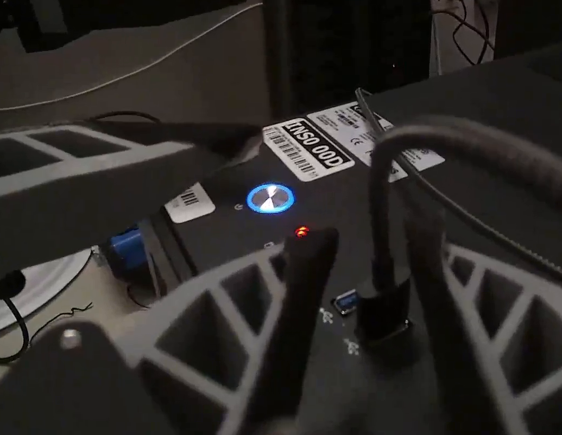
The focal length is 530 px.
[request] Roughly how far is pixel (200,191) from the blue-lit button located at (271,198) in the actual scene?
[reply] 2.9 cm.
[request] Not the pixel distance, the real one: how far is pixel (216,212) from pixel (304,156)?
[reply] 4.9 cm.
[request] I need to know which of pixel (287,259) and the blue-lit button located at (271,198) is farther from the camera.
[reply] The blue-lit button located at (271,198).
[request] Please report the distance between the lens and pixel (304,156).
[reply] 22.8 cm.
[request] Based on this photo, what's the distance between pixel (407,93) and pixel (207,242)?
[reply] 14.4 cm.
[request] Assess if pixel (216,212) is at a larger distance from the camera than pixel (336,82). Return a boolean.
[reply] False
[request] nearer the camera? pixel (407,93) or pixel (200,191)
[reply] Pixel (200,191).
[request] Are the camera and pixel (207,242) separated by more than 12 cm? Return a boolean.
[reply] True
